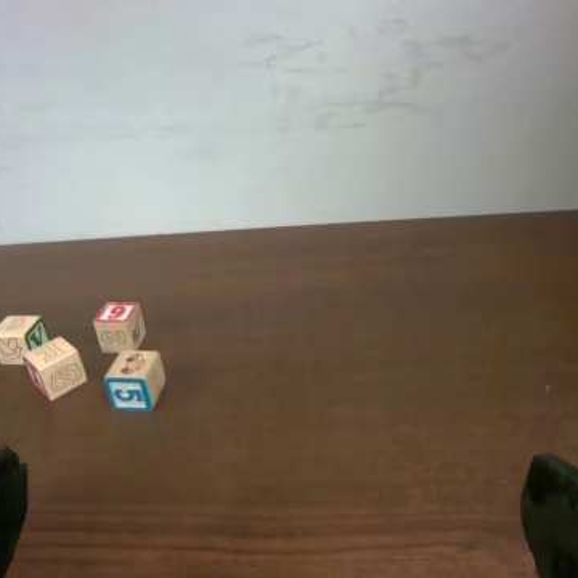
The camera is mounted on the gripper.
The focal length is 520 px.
Q: Tell me the along-axis distance from the gripper's tips to the plain pretzel-printed block at column 53, row 362. A rough figure will do.
A: Around 24 centimetres.
Q: Should the TCP slide left or right to align with the plain pretzel-printed block at column 53, row 362?
A: Left.
